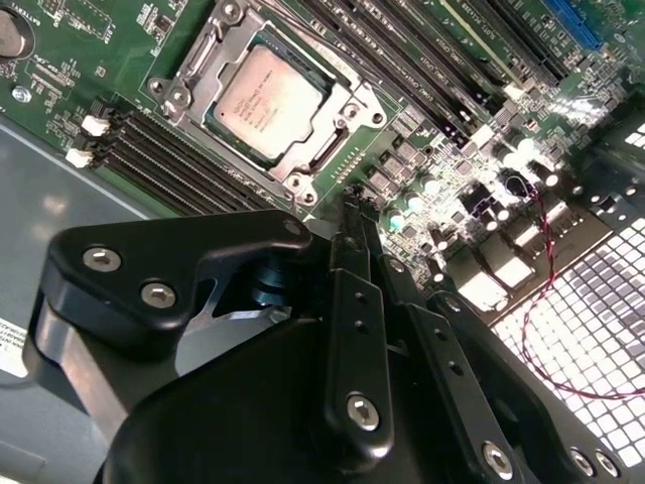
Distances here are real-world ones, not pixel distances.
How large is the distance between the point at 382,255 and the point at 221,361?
7.3 cm

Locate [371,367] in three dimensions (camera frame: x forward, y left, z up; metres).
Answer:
(0.073, -0.009, -0.023)

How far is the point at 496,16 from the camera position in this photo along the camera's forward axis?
0.571ft

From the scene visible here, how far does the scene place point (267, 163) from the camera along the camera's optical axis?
20.8 centimetres

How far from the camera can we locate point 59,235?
0.241 feet

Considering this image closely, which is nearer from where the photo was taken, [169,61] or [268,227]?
[268,227]

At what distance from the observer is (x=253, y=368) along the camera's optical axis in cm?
7.1

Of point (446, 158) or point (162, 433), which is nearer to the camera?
point (162, 433)

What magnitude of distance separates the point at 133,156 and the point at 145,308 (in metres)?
0.167

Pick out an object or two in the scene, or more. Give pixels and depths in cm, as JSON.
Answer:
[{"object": "nearby capacitors", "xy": [428, 188], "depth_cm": 20.9}, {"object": "cpu cover", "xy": [207, 71], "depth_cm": 18.4}]

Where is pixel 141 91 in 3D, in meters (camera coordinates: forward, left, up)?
(0.196, 0.089, 0.074)

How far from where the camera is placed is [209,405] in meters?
0.061

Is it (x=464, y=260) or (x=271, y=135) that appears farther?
(x=464, y=260)

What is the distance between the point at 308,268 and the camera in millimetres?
115

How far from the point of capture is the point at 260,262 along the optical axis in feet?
0.349

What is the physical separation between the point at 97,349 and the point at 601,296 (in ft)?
0.641

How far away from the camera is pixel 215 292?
3.80 inches
